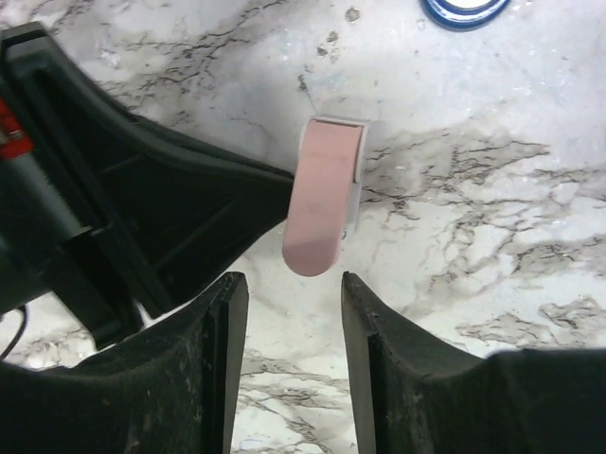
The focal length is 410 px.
Pick the nearer of the spot at column 553, row 339 and the spot at column 20, row 159.
A. the spot at column 20, row 159 B. the spot at column 553, row 339
Answer:
A
how much further back is the spot at column 261, row 307 compared to the spot at column 498, row 76
A. 37 mm B. 287 mm C. 73 mm D. 144 mm
Answer:
C
How far back from the lens is the spot at column 185, row 252?
A. 163 mm B. 278 mm
Answer:
A
I'd like the distance from the camera to the spot at column 250, row 334.
A. 251 mm B. 140 mm
Answer:
A
From the camera, how far is the spot at column 545, row 122?
A. 98 mm B. 171 mm C. 57 mm D. 33 mm
Answer:
B
